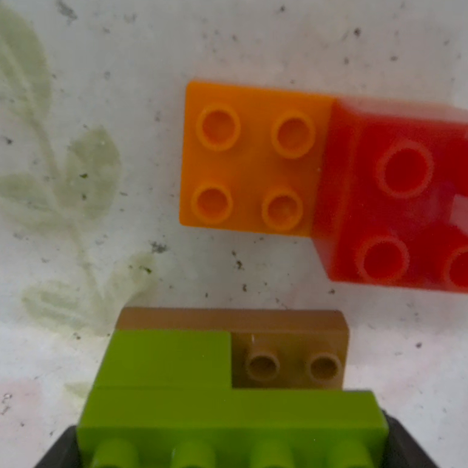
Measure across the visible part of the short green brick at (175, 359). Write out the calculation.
Physical size ≈ 3.1 cm
Edge pixels: (104, 359), (231, 360)
Size in pixels = sqrt((231 - 104)^2 + (360 - 359)^2) = 127 px
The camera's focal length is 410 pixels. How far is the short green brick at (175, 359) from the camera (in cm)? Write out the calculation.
Depth = focal length * physical size / size in pixels = 410 * 3.1 / 127 = 10.0 cm
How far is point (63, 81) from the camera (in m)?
0.097
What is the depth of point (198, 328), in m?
0.111
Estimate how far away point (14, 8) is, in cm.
9.1
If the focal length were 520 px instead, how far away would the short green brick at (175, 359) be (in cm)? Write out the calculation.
Depth = focal length * physical size / size in pixels = 520 * 3.1 / 127 = 12.7 cm
